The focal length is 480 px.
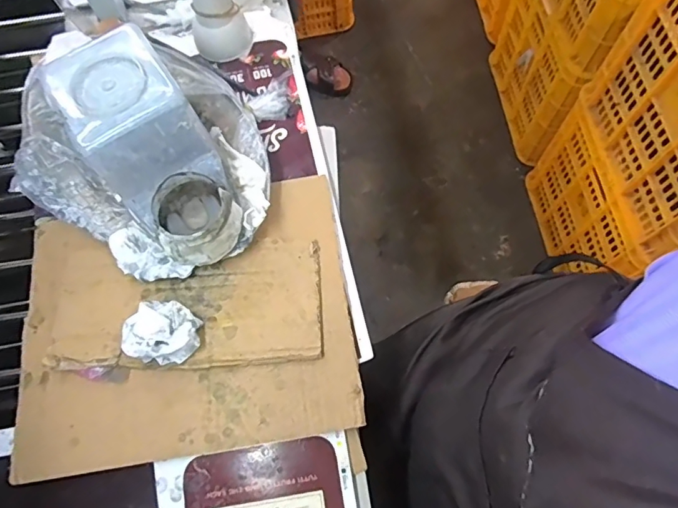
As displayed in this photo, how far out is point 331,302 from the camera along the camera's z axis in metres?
0.462

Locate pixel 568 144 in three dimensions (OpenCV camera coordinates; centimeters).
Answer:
(53.4, -25.5, 110.8)

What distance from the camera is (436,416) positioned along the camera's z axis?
1.519 feet

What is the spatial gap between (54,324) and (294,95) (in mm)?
357

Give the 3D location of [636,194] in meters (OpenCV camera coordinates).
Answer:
(0.557, -0.112, 0.892)

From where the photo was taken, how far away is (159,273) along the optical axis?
1.525 feet

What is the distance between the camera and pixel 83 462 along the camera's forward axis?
422 millimetres

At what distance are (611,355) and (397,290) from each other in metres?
1.074

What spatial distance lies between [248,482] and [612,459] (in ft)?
1.032

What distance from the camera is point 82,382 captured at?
17.49 inches

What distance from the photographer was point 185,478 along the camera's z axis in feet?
1.407

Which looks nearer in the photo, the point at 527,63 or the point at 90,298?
the point at 90,298

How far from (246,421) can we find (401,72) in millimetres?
1399

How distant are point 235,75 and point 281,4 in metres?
0.131

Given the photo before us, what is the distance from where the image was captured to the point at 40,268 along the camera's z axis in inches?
19.66

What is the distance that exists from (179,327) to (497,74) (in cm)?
139.0

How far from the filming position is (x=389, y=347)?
56.8cm

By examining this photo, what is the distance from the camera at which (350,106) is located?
150.5 centimetres

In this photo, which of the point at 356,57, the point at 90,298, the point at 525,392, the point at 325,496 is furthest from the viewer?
the point at 356,57

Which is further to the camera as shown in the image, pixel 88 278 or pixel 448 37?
pixel 448 37

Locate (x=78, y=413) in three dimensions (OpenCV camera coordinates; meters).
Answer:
(-0.238, 0.146, 0.436)

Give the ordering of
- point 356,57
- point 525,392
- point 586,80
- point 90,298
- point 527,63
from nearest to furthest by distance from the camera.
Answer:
point 525,392 → point 90,298 → point 586,80 → point 527,63 → point 356,57

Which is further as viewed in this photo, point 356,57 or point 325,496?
point 356,57
